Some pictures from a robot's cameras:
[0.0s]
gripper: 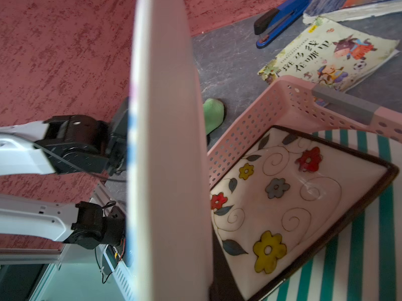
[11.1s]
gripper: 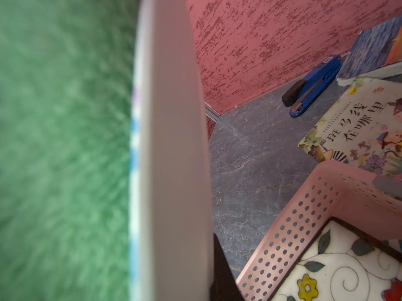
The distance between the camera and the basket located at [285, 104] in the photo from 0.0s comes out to 33.6 centimetres.
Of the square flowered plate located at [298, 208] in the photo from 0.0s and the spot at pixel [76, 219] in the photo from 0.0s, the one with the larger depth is the spot at pixel [76, 219] in the photo from 0.0s.
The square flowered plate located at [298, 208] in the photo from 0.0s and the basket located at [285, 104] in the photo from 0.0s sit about 20.2 centimetres from each other.
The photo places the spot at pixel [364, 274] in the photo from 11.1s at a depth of 19.8 centimetres.
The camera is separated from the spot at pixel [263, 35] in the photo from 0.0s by 46.8 centimetres.
